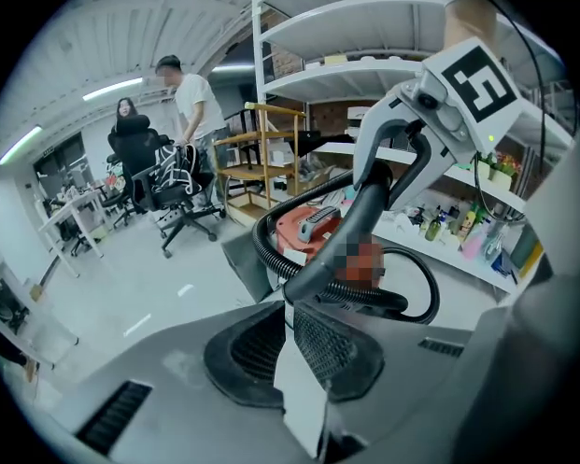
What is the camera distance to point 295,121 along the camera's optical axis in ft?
2.19

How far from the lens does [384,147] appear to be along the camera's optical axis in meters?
0.53

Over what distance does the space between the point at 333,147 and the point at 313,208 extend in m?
0.49

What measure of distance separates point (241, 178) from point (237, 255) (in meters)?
0.60

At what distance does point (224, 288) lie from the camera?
0.68 meters

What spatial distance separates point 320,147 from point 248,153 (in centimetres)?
121.2

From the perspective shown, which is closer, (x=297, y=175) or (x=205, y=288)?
(x=205, y=288)

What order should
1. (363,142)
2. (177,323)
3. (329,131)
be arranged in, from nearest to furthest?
(363,142) < (177,323) < (329,131)

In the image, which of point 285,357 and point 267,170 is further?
point 267,170

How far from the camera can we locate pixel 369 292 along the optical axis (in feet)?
0.72

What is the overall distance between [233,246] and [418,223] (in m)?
0.94

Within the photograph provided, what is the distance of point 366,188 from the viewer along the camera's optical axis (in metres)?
0.15

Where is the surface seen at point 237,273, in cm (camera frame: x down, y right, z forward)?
(13.1, -16.6, 42.4)

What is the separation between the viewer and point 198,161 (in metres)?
0.85

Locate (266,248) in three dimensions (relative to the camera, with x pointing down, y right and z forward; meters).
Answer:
(0.035, -0.049, 0.293)

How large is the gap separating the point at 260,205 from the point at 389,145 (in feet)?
3.63

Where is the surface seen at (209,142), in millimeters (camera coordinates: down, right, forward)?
(-826, -739, 1074)

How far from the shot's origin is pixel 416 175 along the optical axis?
0.366 feet

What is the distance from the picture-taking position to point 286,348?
0.45m

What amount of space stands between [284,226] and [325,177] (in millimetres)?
924

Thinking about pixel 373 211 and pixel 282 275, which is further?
pixel 282 275

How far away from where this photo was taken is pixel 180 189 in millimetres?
735

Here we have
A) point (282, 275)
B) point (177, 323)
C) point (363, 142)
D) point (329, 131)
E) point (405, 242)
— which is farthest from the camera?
point (329, 131)
